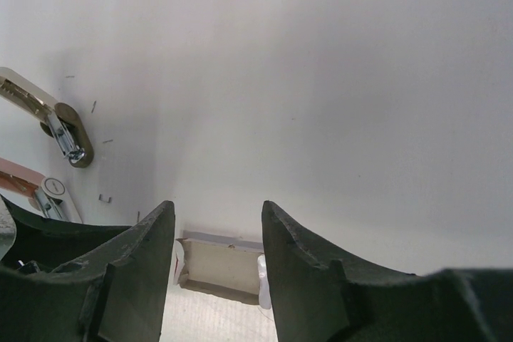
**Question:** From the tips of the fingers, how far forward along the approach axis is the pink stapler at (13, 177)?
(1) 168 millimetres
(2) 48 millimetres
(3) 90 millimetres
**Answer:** (3)

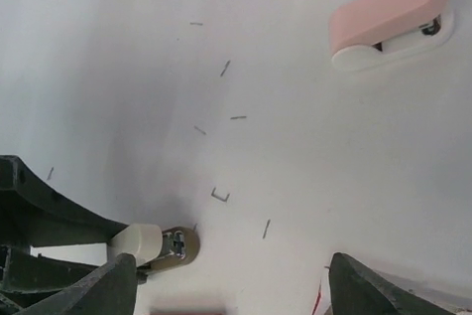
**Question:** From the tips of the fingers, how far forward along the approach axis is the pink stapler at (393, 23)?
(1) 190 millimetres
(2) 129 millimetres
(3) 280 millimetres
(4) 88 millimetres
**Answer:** (2)

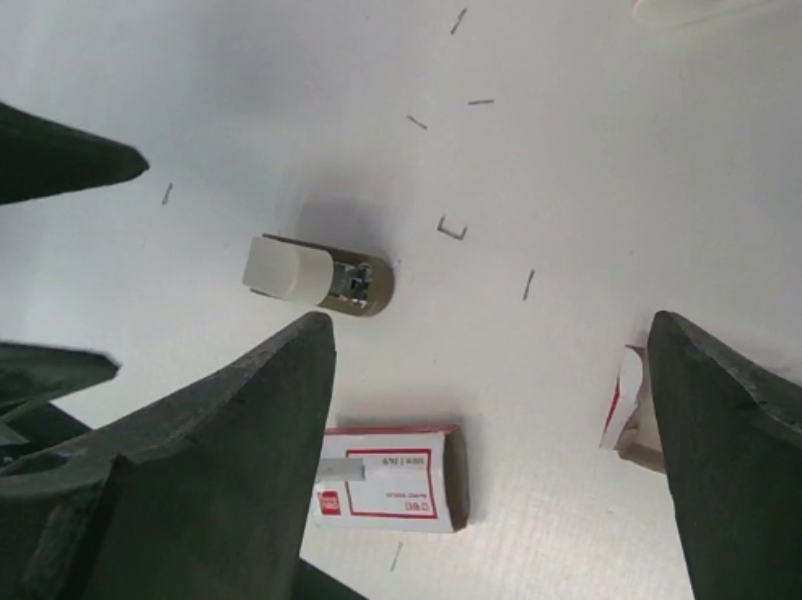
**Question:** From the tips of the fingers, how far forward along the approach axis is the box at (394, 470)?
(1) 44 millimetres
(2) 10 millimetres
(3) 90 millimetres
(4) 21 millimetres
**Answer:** (4)

